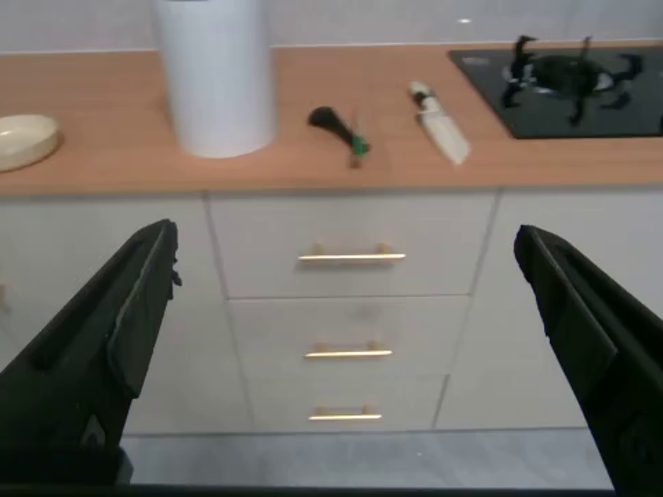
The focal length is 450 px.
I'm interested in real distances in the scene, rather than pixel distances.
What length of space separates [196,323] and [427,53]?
0.700 meters

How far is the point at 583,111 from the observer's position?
69.4 centimetres

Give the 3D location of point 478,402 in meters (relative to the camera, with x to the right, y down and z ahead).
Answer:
(0.301, 0.315, 0.929)

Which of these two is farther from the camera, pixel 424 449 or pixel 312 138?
pixel 424 449

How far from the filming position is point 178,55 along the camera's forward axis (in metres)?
0.501

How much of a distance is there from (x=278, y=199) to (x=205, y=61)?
18.2 centimetres

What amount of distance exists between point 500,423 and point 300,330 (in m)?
0.547

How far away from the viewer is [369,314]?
73.1 cm

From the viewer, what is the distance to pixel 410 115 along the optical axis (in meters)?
0.684

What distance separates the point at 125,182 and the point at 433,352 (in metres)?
0.572

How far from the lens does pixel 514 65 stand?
0.830 metres

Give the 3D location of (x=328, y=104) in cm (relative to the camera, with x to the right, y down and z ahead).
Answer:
(-0.5, -22.7, 71.3)

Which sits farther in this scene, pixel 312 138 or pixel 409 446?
pixel 409 446

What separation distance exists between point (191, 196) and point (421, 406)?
2.119 feet

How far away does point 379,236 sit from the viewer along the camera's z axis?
62.6 cm

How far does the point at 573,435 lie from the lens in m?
1.027

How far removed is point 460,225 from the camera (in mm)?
620

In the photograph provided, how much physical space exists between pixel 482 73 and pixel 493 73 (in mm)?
20

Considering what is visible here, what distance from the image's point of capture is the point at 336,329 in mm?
751

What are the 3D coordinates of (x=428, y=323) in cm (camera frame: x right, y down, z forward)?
(16.2, 12.5, 75.4)

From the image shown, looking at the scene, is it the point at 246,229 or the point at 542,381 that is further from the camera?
the point at 542,381
